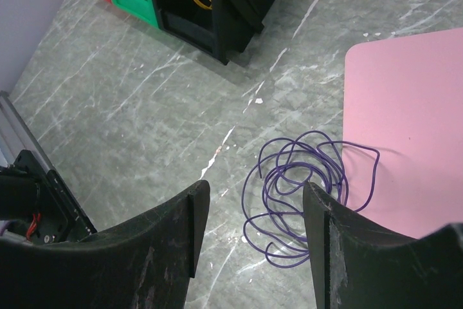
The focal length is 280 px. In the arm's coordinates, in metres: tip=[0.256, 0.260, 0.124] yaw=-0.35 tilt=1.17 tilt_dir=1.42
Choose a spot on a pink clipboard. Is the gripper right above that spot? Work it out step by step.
Pink clipboard: at (440, 85)
Where the gripper would land: (313, 204)
Gap right in the image: about 0.111 m
Gap up in the image: about 0.092 m
Image right, in the arm's axes = (cos(yaw), sin(yaw)) = (cos(-0.35), sin(-0.35)) = (0.939, -0.343)
Image up, in the arm's axes = (-sin(yaw), cos(yaw)) = (0.343, 0.939)
Move = gap right * image right + gap up * image up = 0.111 * (0.939, -0.343) + 0.092 * (0.343, 0.939) = (0.136, 0.048) m
Goal = tip + move = (0.256, 0.260) + (0.136, 0.048) = (0.392, 0.308) m
Length of the move = sqrt(0.136^2 + 0.048^2) = 0.144 m
Lined up (within 0.02 m)? 0.144 >= 0.02, so no
